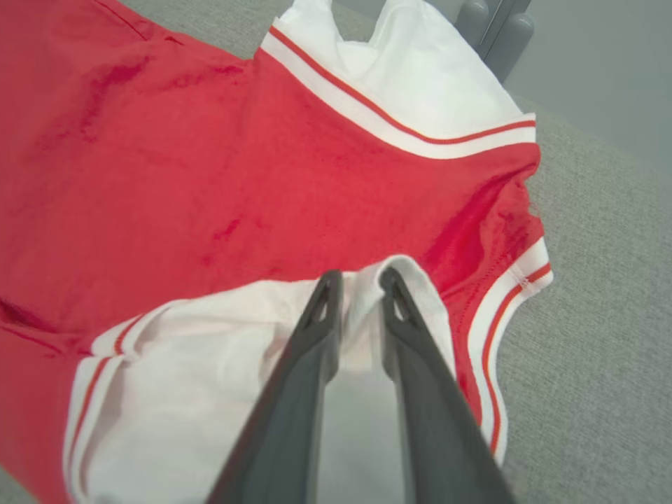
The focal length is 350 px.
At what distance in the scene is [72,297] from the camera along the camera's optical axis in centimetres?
14.2

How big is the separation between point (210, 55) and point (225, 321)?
0.156 m

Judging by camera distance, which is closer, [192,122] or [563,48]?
[192,122]

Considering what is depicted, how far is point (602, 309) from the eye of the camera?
160 mm

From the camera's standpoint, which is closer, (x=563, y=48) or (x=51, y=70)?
(x=51, y=70)

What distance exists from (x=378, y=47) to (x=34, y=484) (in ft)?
0.818

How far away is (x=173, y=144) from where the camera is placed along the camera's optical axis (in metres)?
0.174

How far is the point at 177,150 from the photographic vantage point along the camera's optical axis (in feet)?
0.567

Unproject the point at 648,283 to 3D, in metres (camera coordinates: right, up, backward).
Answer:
(0.162, -0.016, -0.168)

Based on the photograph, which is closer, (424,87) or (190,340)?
(190,340)

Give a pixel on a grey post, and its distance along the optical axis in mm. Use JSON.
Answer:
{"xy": [494, 27], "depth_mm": 409}

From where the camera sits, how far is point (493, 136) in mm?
181

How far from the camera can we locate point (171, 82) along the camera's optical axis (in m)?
0.186

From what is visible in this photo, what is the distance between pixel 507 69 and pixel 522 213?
0.378 m

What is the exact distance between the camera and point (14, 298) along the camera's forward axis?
0.456 ft

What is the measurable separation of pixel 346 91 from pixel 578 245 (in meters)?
0.146

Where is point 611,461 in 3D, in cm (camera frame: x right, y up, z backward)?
(11.7, -9.0, -13.7)

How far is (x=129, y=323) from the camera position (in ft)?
0.451
